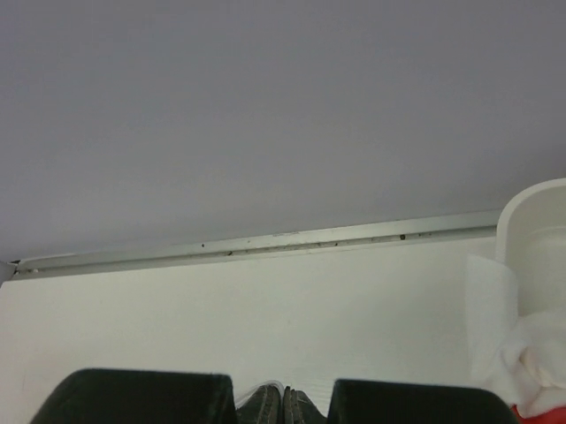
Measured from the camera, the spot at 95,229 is 56.2 centimeters away.
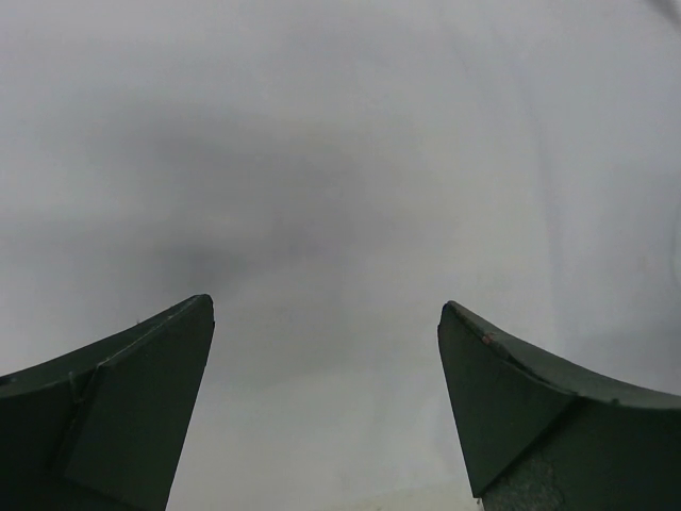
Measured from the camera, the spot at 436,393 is 26.8 centimeters away.
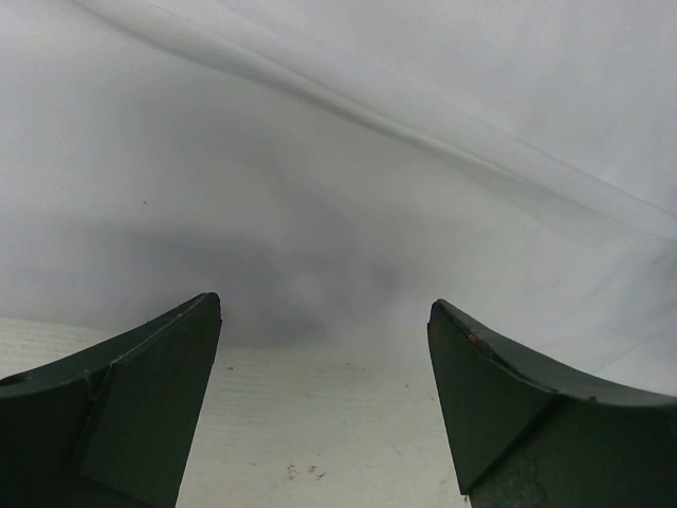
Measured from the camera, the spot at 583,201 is 20.0 centimeters away.
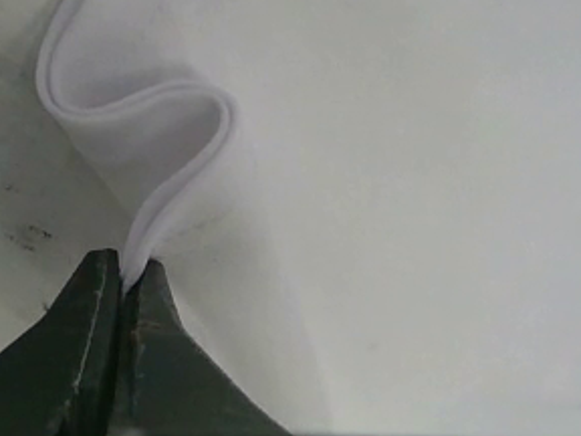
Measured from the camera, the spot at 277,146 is 16.3 centimeters away.
